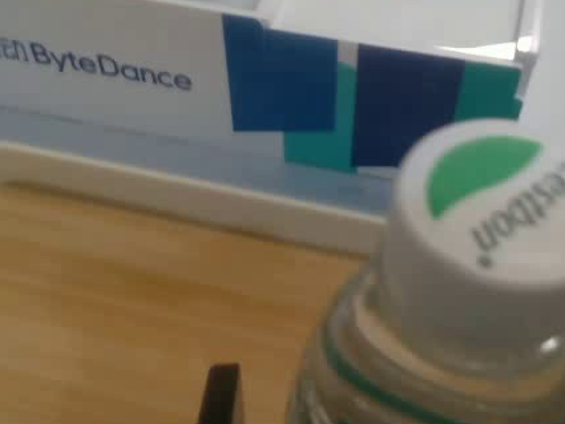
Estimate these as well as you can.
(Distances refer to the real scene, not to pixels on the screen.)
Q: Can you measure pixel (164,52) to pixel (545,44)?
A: distance from pixel (164,52) to pixel (545,44) is roughly 0.204m
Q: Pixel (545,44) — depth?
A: The estimated depth of pixel (545,44) from the camera is 0.424m.
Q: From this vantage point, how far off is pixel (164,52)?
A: The estimated depth of pixel (164,52) from the camera is 0.343m.
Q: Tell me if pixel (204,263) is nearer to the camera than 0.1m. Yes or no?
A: no
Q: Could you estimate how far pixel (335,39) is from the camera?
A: Pixel (335,39) has a depth from the camera of 0.315m.
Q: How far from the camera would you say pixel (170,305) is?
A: Pixel (170,305) lies at roughly 0.322m from the camera.
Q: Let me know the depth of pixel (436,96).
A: The range from the camera to pixel (436,96) is 0.323m.
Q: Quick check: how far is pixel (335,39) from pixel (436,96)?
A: The distance of pixel (335,39) from pixel (436,96) is about 0.046m.
